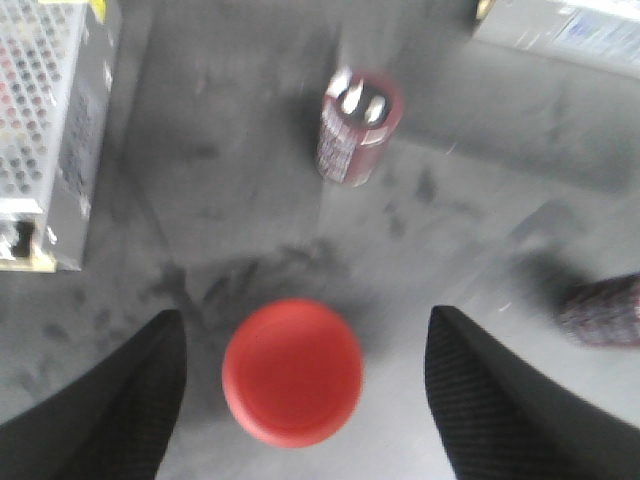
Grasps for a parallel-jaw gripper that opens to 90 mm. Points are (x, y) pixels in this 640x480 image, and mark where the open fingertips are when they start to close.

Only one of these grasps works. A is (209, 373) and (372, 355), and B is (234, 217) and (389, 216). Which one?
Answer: A

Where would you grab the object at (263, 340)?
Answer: [[198, 382], [382, 354]]

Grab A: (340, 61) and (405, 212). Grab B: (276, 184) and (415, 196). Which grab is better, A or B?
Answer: A

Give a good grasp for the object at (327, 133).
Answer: [[295, 125], [410, 156]]

